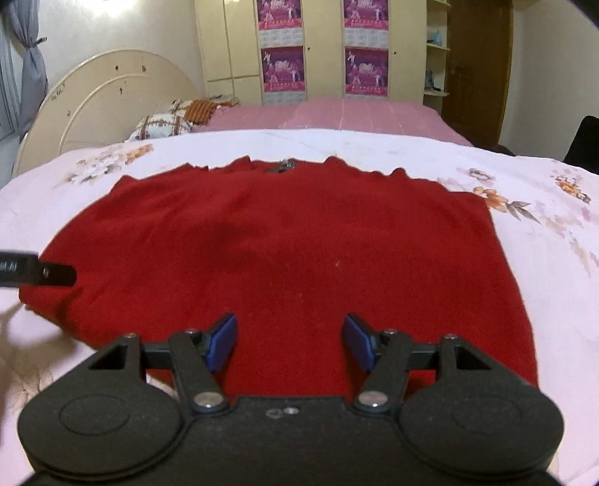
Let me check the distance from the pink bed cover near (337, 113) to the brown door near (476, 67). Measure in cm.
That's roughly 216.7cm.
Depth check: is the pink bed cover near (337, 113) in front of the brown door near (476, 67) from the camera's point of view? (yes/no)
yes
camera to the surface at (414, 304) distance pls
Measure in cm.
Somewhere near 15.4cm.
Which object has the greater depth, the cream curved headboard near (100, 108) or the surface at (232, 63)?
Probably the surface at (232, 63).
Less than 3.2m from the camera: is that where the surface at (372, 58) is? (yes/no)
yes
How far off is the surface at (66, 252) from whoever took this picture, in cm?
20.0cm, roughly.
